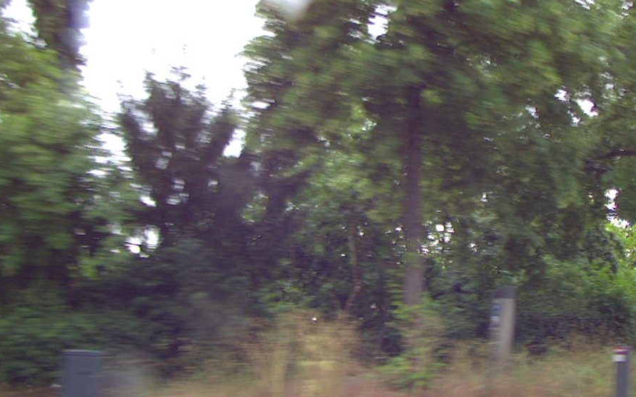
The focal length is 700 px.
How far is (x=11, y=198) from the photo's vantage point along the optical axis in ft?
39.0

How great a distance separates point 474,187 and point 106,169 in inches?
220

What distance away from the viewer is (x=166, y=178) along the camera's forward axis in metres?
12.1

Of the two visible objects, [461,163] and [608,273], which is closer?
[461,163]

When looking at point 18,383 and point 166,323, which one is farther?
point 166,323

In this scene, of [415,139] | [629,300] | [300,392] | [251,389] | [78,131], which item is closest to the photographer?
[300,392]

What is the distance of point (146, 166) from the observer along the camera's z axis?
11567mm

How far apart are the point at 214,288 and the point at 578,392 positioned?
610 centimetres

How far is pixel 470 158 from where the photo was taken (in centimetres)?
1102

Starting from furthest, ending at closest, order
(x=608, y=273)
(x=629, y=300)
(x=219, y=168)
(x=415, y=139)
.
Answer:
(x=608, y=273), (x=629, y=300), (x=219, y=168), (x=415, y=139)

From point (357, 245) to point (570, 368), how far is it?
7892 mm

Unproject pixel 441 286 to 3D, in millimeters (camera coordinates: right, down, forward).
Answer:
(2938, 2014, 16602)

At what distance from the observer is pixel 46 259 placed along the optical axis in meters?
11.7

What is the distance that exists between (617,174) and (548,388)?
4.99 meters

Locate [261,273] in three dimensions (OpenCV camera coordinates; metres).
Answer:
(-1.09, 1.39, 13.60)

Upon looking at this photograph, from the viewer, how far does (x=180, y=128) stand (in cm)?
1115

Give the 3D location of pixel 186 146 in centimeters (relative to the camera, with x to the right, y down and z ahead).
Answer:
(-211, -79, 1149)

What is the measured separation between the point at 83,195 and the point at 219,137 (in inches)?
96.0

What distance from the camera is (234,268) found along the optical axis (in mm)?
12804

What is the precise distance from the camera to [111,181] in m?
10.8

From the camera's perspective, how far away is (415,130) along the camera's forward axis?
1003cm

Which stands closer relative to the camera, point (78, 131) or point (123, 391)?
point (123, 391)

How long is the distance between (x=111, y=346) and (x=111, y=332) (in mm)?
208
